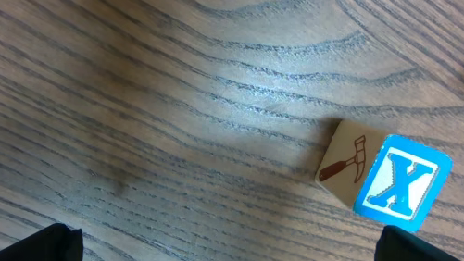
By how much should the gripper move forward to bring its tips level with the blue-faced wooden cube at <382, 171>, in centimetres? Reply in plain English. Counting only the direction the gripper points, the blue-faced wooden cube at <382, 171> is ahead of the jaw tips by 1.8 centimetres.
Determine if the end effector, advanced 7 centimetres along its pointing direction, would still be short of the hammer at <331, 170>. no
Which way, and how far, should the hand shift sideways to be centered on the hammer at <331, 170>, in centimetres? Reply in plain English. Laterally, the hammer at <331, 170> lies away from the gripper tips by 4.8 centimetres to the right.
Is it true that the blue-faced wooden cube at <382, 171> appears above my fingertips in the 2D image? Yes.
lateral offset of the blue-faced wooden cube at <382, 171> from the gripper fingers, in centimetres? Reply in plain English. The left-right offset of the blue-faced wooden cube at <382, 171> with respect to the end effector is 5.8 centimetres to the right.
